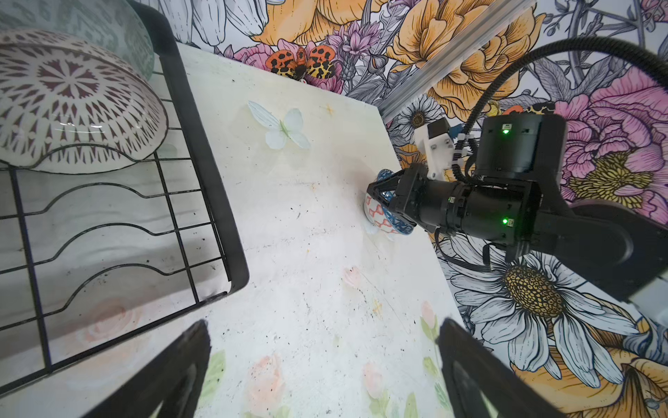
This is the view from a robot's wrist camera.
The lateral move that lines the hand up with the dish rack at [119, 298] is seventeen centimetres left.
To be level with the dish rack, the gripper must still advance eight centimetres.
